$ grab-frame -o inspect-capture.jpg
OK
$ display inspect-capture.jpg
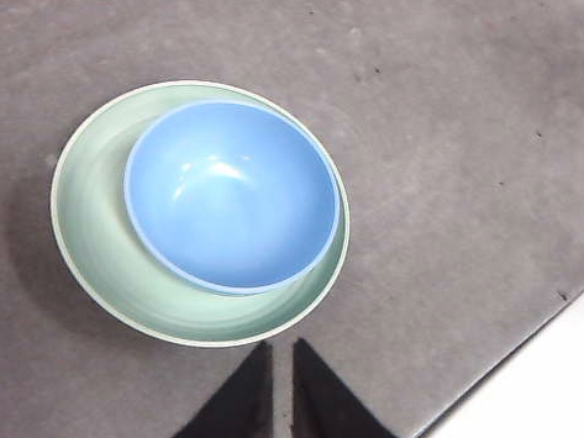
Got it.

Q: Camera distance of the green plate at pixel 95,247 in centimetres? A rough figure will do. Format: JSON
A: {"value_cm": 33}
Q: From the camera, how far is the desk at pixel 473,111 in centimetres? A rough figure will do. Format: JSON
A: {"value_cm": 52}
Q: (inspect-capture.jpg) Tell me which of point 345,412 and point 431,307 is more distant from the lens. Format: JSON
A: {"value": "point 431,307"}
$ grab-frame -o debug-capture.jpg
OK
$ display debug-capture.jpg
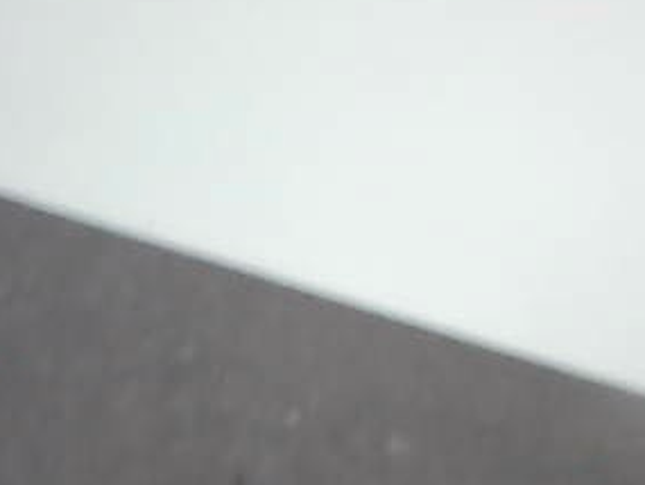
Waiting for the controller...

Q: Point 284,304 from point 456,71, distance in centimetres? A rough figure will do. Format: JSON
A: {"value_cm": 20}
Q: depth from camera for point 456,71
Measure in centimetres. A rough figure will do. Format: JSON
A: {"value_cm": 70}
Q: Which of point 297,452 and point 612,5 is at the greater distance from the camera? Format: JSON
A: {"value": "point 612,5"}
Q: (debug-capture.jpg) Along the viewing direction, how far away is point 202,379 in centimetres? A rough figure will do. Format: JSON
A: {"value_cm": 58}
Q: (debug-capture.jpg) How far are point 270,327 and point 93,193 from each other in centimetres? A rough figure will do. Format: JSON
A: {"value_cm": 16}
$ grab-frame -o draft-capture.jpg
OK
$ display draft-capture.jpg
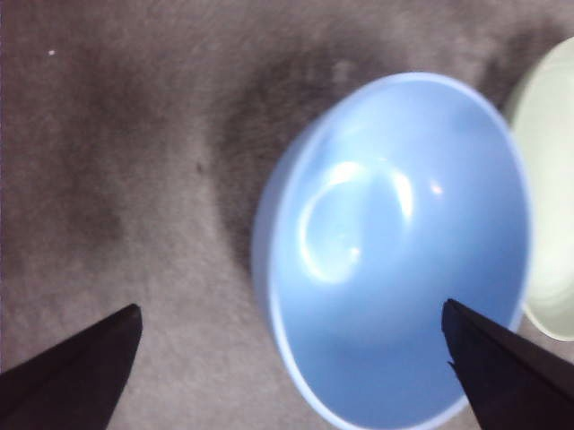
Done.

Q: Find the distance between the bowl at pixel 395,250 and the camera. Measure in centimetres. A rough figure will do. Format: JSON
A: {"value_cm": 21}
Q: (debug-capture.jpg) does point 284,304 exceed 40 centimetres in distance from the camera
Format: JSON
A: {"value": true}
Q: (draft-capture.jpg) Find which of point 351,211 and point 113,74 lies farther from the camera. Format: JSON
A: {"value": "point 351,211"}
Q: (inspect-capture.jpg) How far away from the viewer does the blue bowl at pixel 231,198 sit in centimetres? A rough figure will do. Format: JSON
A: {"value_cm": 39}
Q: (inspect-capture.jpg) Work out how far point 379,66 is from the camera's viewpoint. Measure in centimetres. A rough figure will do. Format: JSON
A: {"value_cm": 51}
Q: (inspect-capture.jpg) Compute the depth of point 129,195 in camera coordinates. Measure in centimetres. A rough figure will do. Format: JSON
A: {"value_cm": 34}
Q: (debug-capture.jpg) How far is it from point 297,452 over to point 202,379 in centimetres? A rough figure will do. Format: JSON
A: {"value_cm": 8}
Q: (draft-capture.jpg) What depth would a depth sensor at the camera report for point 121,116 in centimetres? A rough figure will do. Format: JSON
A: {"value_cm": 15}
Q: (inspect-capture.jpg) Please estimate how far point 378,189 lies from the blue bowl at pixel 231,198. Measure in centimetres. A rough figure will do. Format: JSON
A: {"value_cm": 13}
